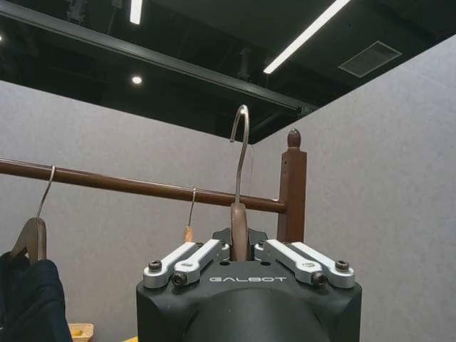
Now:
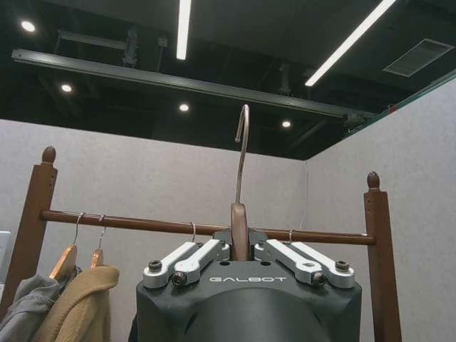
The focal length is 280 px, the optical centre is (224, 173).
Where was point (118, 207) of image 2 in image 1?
hidden
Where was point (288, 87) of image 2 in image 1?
[247, 73]
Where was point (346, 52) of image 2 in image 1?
[306, 42]
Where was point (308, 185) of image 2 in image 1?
[252, 170]
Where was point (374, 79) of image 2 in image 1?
[329, 75]
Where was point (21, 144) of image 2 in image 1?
out of view
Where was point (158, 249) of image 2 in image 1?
[81, 224]
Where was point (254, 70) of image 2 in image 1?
[214, 49]
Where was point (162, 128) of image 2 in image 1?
[111, 99]
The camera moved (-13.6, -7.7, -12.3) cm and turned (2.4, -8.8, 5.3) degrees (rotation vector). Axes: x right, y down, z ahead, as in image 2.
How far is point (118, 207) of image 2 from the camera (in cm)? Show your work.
Same point in image 1: hidden, so can't triangulate
Estimated depth ≈ 224.7 cm
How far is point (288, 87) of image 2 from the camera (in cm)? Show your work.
Same point in image 1: (247, 73)
Lens distortion: small
Without the rotation = (247, 73) rotated by (-2.4, 8.8, -5.3) degrees = (281, 80)
Shift in x = 281 - 288 = -7 px, too small to triangulate
Estimated depth ≈ 422.5 cm
